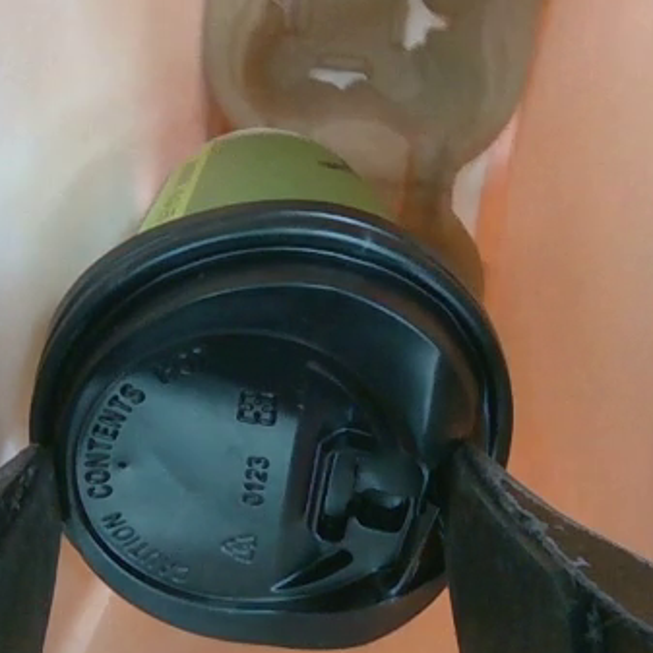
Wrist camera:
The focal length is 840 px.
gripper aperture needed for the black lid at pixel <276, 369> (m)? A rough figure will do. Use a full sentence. The physical width of the black lid at pixel <276, 369> comes out to 0.08 m.
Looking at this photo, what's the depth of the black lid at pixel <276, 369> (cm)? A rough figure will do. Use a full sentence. Along the camera's viewing axis, the black lid at pixel <276, 369> is 13 cm out.
